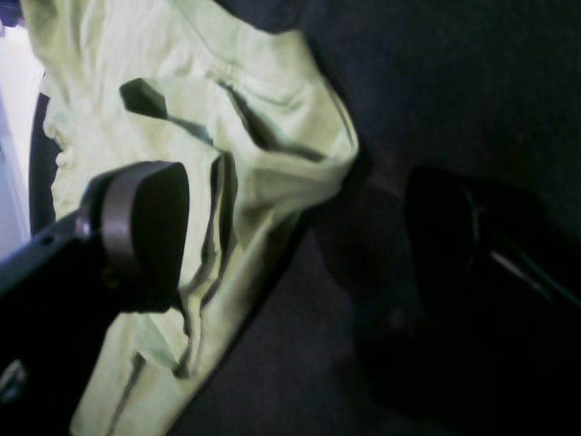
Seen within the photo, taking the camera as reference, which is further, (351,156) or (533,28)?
(351,156)

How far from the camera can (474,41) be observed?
8.8cm

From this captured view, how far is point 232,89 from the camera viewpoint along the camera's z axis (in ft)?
0.49

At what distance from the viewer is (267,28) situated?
5.28 inches

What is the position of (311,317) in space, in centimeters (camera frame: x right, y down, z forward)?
(0.8, 4.0, 14.2)

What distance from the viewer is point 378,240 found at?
0.12 meters

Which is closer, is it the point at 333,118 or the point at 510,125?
the point at 510,125

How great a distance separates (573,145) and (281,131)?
0.09m

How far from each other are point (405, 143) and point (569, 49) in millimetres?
42

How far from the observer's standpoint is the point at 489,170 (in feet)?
0.29

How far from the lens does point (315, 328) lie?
141mm

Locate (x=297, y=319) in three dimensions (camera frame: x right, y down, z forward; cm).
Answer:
(0.3, 4.3, 14.7)

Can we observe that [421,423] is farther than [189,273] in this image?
No

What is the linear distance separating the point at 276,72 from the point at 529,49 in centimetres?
8.2

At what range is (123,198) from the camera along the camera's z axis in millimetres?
72

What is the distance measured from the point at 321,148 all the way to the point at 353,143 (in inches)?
0.50

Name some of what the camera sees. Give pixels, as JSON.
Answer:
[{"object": "sleeve", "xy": [191, 135]}]

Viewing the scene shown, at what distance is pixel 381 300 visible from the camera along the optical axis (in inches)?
4.62
